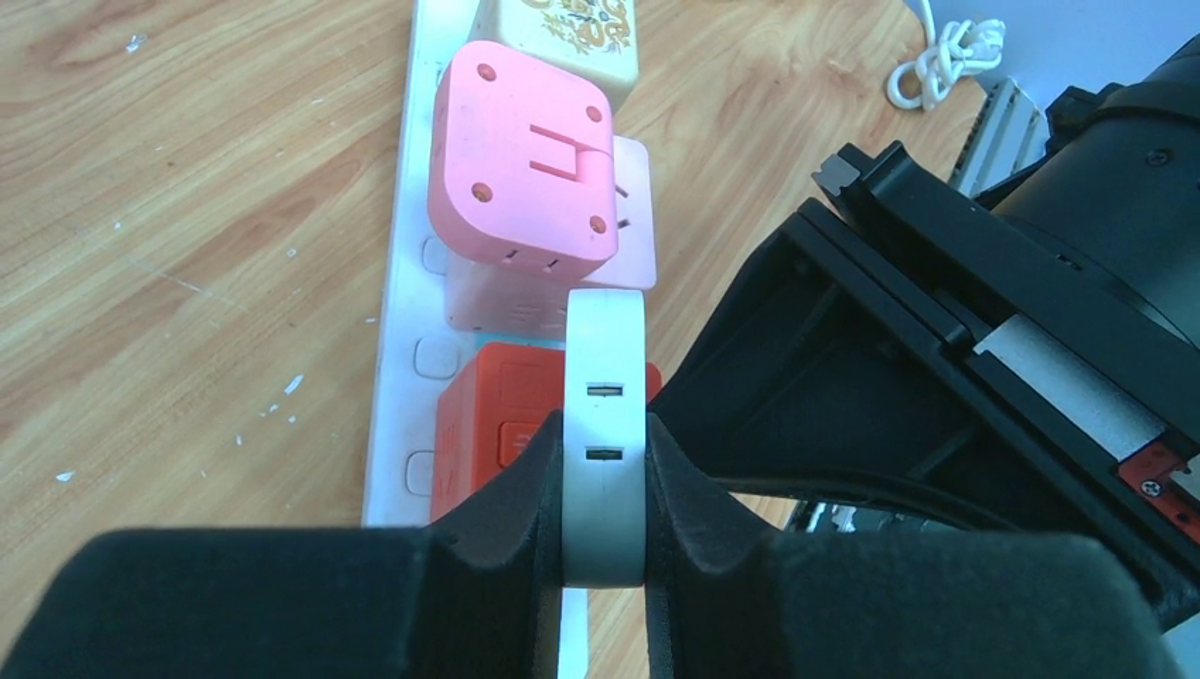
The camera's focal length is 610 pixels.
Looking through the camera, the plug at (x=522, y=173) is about 172 millimeters away.
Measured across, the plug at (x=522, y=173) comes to 54 millimeters.
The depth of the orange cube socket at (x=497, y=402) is 172 millimeters.
